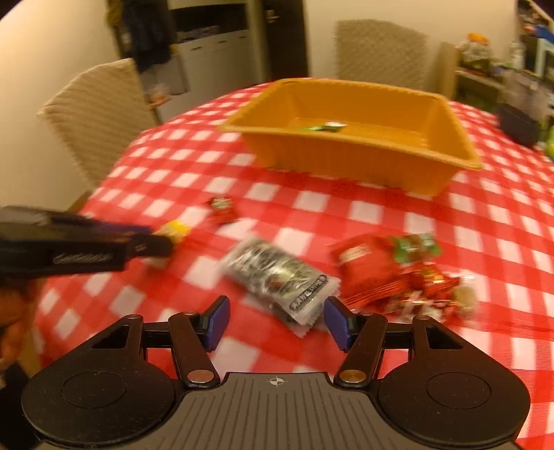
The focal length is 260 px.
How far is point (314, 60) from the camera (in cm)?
122.1
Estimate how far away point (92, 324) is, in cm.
17.9
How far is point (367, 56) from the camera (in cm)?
90.6
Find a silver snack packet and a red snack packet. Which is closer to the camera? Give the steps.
Silver snack packet: at (279, 278), depth ≈ 16.9 cm
Red snack packet: at (224, 213), depth ≈ 24.1 cm
Depths: 16.9 < 24.1
Closer to the camera: silver snack packet
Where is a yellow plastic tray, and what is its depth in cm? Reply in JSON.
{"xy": [407, 139], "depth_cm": 32.8}
